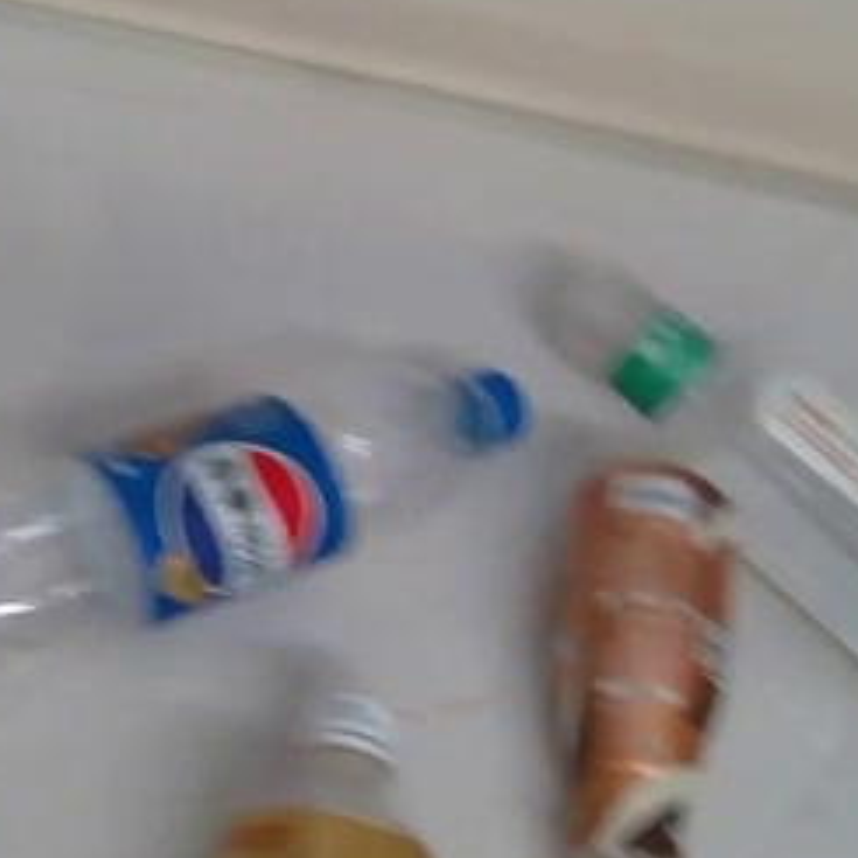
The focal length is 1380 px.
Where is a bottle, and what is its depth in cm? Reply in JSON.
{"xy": [141, 530], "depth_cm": 42.6}
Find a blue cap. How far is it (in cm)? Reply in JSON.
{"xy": [492, 407], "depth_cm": 50.3}
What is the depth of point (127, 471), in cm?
43.6
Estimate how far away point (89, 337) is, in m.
0.522
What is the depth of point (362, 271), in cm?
57.4
